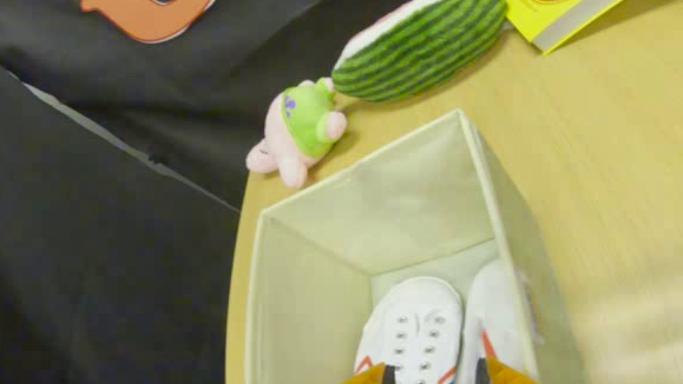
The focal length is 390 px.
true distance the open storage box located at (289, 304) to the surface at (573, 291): 244mm
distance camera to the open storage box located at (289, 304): 301mm
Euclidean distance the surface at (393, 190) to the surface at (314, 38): 618mm
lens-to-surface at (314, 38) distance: 776mm
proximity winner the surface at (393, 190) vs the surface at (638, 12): the surface at (393, 190)
